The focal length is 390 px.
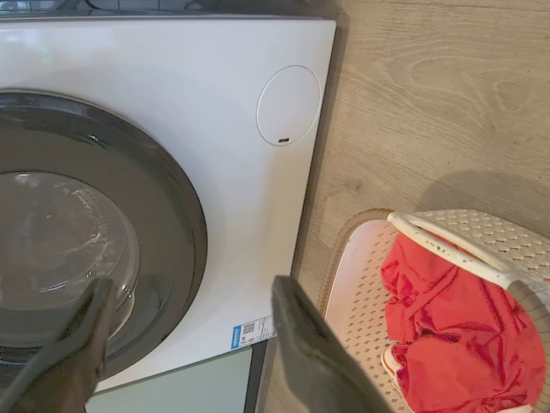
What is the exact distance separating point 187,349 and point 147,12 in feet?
1.894

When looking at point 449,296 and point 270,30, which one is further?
point 270,30

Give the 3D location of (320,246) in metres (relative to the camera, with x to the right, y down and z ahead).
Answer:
(0.079, 0.073, 0.736)

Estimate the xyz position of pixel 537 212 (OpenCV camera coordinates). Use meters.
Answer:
(0.255, 0.007, 0.438)

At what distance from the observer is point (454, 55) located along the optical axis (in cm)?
48.7

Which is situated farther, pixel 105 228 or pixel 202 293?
pixel 202 293

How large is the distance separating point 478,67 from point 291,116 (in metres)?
0.240

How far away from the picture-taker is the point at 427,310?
1.515ft

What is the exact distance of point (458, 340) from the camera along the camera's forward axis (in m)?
0.440

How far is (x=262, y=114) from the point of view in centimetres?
58.3

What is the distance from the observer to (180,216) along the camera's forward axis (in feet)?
1.765

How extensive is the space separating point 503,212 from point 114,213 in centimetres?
46.9

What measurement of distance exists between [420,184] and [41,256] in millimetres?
532

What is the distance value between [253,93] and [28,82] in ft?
0.969

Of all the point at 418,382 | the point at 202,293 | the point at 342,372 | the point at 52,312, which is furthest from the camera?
the point at 202,293

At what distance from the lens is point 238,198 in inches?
24.56

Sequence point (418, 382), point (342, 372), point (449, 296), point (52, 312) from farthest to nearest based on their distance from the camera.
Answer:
point (52, 312) > point (418, 382) > point (449, 296) > point (342, 372)

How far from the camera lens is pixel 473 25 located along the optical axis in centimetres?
46.5

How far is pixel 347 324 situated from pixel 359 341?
0.115ft

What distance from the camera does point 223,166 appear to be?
58.3cm

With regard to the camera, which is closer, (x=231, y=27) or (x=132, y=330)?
(x=231, y=27)

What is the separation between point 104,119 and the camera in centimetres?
42.3

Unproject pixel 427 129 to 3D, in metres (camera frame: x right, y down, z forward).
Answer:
(0.183, -0.095, 0.530)
